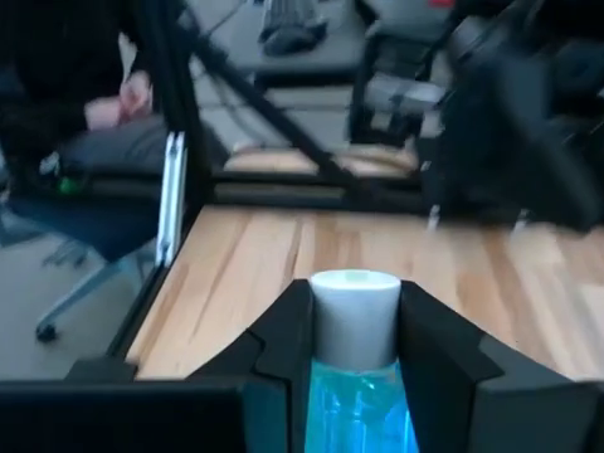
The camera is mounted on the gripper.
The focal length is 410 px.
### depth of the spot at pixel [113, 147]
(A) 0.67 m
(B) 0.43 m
A

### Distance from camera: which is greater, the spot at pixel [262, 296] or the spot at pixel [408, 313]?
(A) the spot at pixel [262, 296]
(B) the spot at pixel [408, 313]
A

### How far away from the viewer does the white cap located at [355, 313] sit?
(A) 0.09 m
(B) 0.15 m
A

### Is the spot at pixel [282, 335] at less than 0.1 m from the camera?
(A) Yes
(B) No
A

